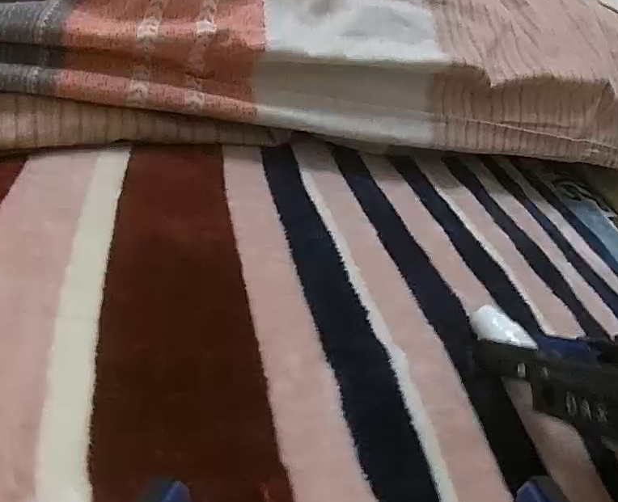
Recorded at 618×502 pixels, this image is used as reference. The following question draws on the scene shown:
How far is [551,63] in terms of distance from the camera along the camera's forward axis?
0.447 m

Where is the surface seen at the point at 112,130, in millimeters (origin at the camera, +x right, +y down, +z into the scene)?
(-144, -93, 339)

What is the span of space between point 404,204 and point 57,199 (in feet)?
0.857

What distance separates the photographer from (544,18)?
1.560ft

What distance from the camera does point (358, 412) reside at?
20.4 cm

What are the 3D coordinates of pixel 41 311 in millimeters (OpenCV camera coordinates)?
(-122, 22, 201)

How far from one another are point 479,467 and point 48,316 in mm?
205

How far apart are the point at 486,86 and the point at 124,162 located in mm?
319

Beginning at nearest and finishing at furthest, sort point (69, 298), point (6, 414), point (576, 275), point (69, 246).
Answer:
point (6, 414)
point (69, 298)
point (69, 246)
point (576, 275)

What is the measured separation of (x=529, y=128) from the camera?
46.2 centimetres

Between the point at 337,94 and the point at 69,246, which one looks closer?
the point at 69,246

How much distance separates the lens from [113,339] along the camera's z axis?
0.661ft

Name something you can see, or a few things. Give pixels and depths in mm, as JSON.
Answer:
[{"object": "striped blanket", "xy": [211, 369], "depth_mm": 203}]

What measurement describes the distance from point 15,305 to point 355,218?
0.763 ft

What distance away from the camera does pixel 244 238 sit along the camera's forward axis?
0.965ft

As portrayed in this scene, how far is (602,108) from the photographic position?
47.4 centimetres

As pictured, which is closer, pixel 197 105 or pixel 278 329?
pixel 278 329

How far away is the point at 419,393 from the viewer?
8.82 inches
